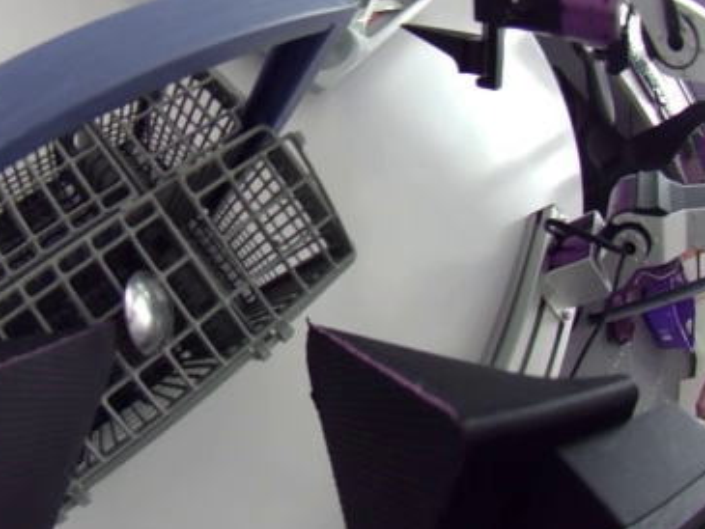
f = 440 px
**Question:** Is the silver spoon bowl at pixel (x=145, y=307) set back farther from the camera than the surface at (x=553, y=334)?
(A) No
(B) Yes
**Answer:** A

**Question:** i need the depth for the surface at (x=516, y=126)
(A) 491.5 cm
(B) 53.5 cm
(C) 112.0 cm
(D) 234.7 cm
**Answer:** B

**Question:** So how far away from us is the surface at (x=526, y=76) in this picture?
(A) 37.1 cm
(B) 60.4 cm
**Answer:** B

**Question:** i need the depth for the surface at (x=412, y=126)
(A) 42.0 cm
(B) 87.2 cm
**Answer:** A

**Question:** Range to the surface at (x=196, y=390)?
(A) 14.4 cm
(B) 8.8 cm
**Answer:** A

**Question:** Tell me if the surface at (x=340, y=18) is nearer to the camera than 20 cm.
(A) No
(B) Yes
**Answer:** B

